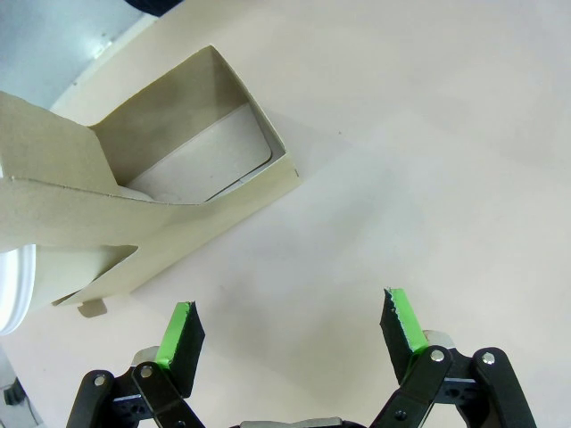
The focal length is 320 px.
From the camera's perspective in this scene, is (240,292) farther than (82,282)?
Yes

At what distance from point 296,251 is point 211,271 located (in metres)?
0.069

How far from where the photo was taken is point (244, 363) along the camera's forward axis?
237mm

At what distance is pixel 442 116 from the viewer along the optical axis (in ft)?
0.764

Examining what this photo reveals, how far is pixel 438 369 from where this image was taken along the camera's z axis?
0.081m

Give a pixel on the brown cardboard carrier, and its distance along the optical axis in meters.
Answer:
[152, 192], 0.259 meters

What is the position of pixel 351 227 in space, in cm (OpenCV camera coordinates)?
(4.9, 0.7, 23.6)

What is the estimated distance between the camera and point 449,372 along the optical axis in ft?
0.278

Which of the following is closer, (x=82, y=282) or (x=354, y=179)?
(x=82, y=282)

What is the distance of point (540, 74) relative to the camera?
0.727 feet

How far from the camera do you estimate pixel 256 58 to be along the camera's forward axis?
0.258 meters

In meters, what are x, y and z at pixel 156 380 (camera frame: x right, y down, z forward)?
(-0.039, 0.049, 0.084)

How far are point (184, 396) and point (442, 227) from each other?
208 millimetres

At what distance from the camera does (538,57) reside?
0.223 meters

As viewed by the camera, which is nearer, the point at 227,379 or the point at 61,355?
the point at 227,379

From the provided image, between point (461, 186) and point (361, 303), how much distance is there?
120 mm

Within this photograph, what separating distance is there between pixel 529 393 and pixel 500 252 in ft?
0.463

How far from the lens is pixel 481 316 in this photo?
0.216m
